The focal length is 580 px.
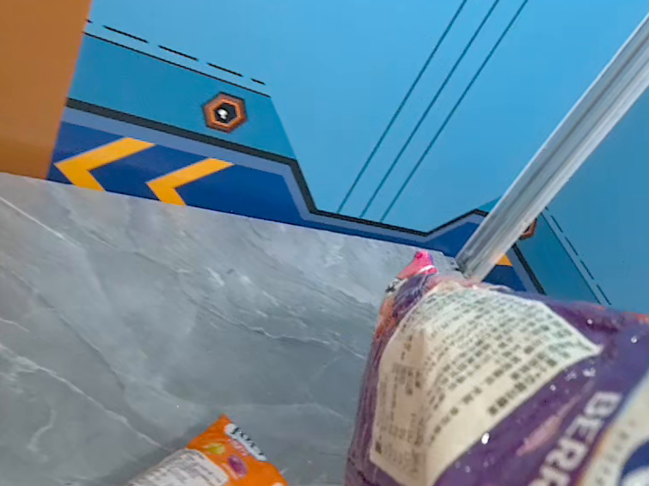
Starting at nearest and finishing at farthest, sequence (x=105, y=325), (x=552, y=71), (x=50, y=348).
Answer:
(x=50, y=348) → (x=105, y=325) → (x=552, y=71)

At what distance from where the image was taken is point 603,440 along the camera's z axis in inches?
2.50

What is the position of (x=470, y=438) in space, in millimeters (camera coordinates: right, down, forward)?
(22, 28, 84)

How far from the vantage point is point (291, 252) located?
73.4 centimetres

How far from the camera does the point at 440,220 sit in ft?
2.89

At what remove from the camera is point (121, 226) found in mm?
645

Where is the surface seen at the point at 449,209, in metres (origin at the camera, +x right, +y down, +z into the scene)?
(0.195, -0.047, 0.869)

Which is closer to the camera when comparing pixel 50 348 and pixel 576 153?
pixel 50 348

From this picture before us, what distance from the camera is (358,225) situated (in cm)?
83.5

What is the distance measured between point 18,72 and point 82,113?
5.8 centimetres

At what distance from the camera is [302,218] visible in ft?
2.62

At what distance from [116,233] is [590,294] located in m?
0.59

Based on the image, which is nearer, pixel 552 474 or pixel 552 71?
pixel 552 474

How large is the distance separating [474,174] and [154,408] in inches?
20.69

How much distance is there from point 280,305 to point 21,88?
0.29m

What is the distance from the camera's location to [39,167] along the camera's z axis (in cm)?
65.4

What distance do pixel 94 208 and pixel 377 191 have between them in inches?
13.18

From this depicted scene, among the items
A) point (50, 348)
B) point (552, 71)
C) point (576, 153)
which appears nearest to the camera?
point (50, 348)

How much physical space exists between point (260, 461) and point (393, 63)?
1.397 feet

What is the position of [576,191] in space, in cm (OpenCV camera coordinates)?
(37.5, -7.2, 80.4)

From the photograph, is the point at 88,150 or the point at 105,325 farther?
the point at 88,150

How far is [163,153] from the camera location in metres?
0.68

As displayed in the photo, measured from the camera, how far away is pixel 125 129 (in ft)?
2.14
